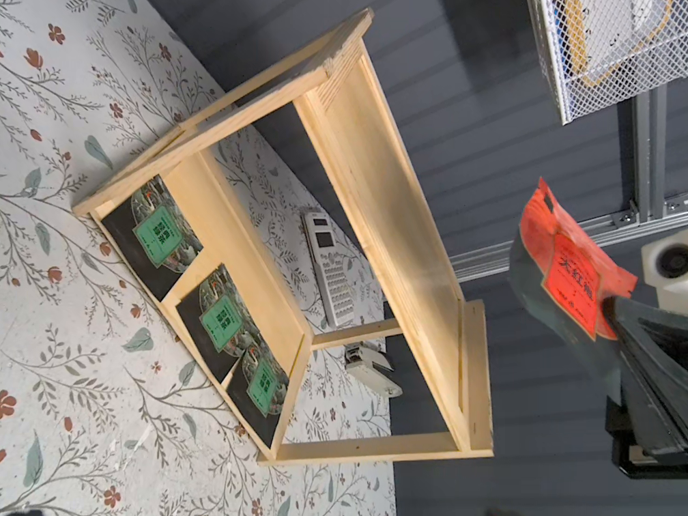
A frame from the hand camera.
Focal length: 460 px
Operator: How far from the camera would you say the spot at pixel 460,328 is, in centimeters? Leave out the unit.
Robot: 47.9
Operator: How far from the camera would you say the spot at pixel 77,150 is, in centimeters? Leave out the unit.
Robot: 35.8
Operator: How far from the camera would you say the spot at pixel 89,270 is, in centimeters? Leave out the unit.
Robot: 34.1
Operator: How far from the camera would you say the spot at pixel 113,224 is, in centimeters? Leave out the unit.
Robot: 34.5
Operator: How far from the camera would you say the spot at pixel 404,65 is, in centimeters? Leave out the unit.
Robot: 63.2
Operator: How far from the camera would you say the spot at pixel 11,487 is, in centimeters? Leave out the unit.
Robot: 24.9
